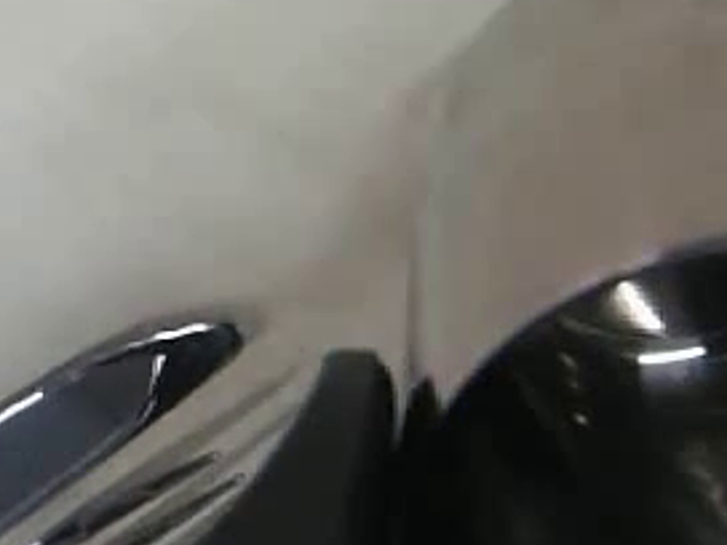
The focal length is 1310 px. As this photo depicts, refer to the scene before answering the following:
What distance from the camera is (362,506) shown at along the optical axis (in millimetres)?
94

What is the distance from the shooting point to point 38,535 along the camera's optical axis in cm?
21.7

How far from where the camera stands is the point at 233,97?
212 mm

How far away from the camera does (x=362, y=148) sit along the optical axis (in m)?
0.215

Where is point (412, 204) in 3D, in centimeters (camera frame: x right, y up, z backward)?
(0.8, 1.1, -21.7)

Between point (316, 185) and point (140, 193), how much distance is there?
28 millimetres

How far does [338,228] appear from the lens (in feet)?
0.711

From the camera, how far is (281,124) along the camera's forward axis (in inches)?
8.39

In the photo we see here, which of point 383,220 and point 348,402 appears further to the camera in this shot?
point 383,220

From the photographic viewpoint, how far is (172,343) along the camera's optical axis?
214 mm

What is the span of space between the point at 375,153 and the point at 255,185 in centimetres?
2.0

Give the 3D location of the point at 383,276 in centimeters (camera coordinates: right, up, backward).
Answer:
(0.3, -0.1, -21.8)

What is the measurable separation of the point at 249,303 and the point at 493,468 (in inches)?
4.74

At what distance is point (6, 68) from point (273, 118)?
0.043 m

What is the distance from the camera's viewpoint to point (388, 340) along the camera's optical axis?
22.0cm

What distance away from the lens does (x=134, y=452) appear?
0.714 feet

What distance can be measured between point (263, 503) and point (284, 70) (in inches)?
5.15

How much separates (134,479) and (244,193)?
4.9 cm

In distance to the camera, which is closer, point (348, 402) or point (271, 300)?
point (348, 402)

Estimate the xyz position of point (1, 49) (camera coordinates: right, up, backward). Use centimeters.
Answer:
(-5.7, 3.5, -20.7)
